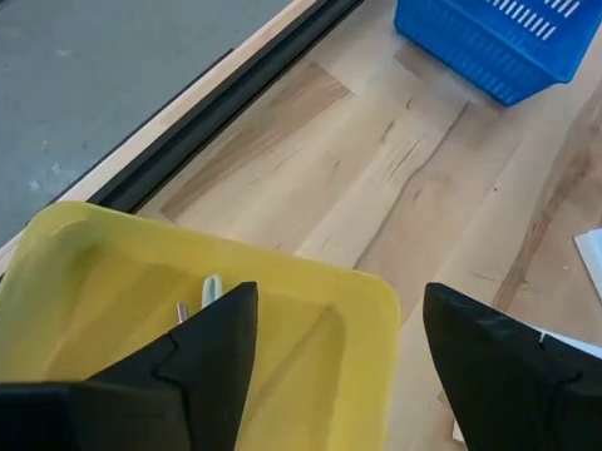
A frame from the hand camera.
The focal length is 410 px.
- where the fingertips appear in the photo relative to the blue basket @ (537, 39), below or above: below
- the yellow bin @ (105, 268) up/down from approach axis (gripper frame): down by 5.2cm
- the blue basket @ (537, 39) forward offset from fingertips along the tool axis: 31.6cm
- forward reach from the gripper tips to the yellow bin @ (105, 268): 12.9cm
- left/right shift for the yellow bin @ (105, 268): left by 13.4cm
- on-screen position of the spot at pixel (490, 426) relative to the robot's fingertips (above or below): below
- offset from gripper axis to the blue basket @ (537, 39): right by 20.4cm and up by 9.4cm
